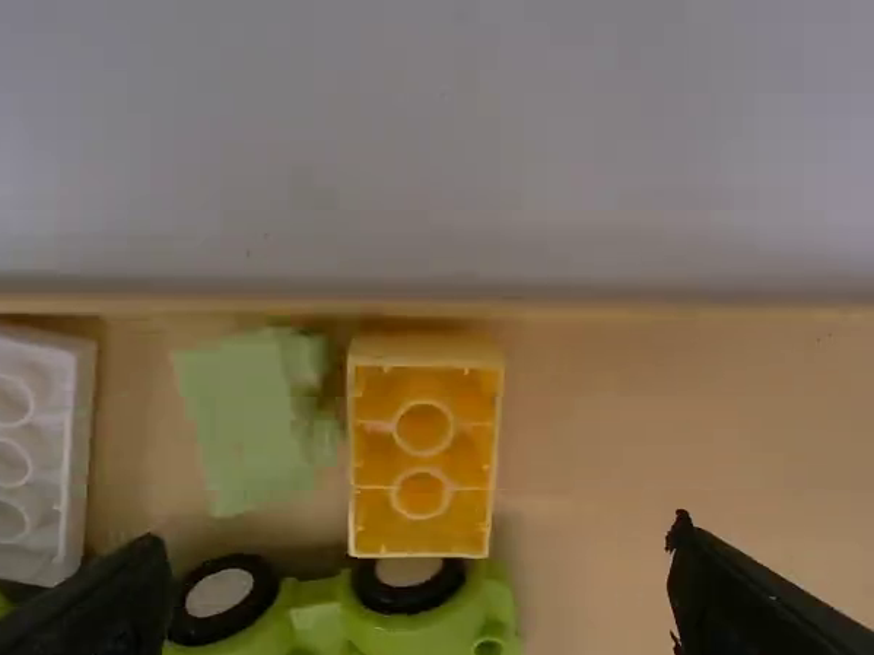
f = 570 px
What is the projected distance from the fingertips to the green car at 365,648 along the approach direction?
roughly 2.3 cm
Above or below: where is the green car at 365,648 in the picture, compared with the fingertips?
below
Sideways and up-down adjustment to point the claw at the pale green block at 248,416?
left 3.9 cm; up 0.4 cm
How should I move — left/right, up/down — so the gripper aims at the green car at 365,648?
left 1.4 cm; down 5.2 cm
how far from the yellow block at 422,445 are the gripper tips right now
roughly 3.3 cm
